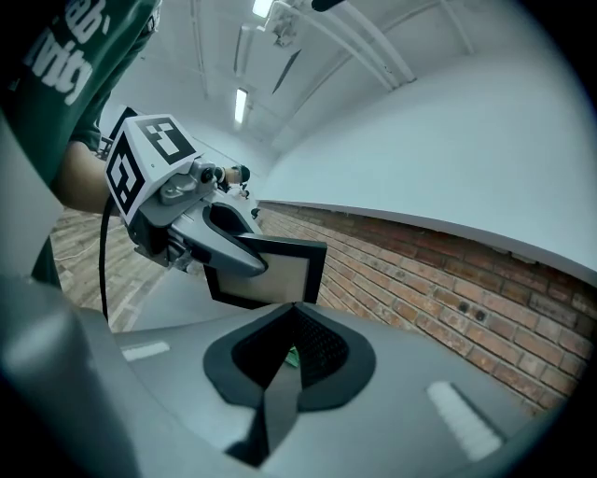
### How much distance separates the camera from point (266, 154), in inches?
154.5 inches

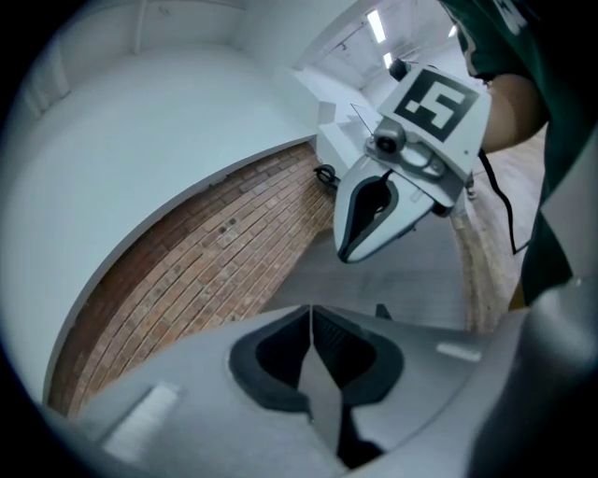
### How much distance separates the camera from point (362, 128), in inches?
71.3 inches

